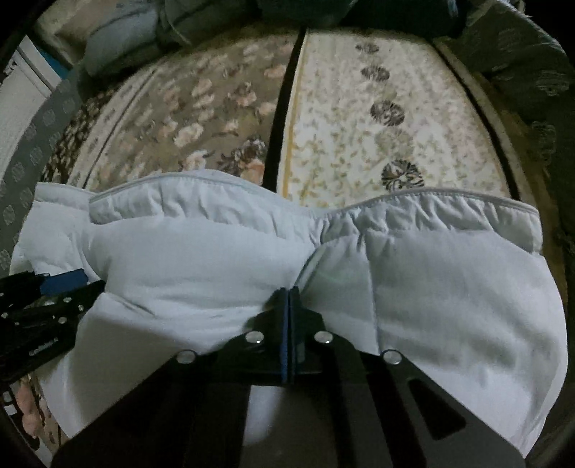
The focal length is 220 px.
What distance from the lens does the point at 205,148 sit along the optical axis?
0.816 ft

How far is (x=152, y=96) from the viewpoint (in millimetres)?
343

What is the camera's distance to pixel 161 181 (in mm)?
115

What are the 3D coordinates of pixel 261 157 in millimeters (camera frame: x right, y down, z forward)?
(-29, -85, 229)

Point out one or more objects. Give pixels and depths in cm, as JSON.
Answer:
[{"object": "cream floral rug", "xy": [359, 125], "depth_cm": 22.7}]

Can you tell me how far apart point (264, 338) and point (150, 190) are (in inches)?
4.22

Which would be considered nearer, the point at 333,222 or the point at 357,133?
the point at 333,222

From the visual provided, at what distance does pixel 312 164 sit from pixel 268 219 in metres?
0.113

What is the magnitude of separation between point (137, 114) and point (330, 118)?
39.4 centimetres

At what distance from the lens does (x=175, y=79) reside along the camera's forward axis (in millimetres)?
347

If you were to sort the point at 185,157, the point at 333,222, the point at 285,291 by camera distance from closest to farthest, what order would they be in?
the point at 285,291 < the point at 333,222 < the point at 185,157

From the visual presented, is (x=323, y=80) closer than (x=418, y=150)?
No

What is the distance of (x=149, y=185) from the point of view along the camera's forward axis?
11.4 centimetres

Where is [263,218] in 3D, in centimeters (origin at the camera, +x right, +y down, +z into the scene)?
(-1.5, -1.0, 13.3)

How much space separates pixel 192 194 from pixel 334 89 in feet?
0.827

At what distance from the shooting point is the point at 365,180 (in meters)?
0.206

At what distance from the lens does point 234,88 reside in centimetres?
28.2

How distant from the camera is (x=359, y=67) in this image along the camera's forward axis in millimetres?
264
